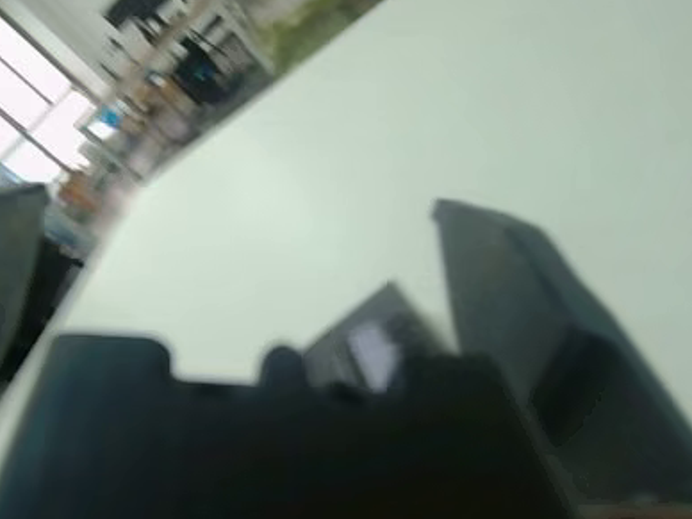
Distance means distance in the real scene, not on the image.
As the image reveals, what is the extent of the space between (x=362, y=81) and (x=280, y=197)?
142 mm

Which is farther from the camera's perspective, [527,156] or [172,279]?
[172,279]

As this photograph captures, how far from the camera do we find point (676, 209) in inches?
8.11

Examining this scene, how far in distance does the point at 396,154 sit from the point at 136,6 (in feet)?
13.207

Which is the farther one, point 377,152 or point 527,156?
point 377,152

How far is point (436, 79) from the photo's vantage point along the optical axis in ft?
1.306

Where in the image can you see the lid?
[370, 341]

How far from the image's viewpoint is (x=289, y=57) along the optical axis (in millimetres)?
2112

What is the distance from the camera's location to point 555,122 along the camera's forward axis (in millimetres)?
278

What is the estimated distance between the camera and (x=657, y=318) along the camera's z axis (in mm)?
184

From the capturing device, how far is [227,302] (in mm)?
374

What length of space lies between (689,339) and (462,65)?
26.5cm

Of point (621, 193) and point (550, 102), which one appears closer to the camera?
point (621, 193)

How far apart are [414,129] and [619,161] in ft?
0.502

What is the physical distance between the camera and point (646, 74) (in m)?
0.261

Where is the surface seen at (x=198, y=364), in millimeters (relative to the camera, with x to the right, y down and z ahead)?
(-96, 70, 338)

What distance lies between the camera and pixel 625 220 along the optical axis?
21.6 cm

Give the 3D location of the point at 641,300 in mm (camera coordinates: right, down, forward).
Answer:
(93, 13, 191)
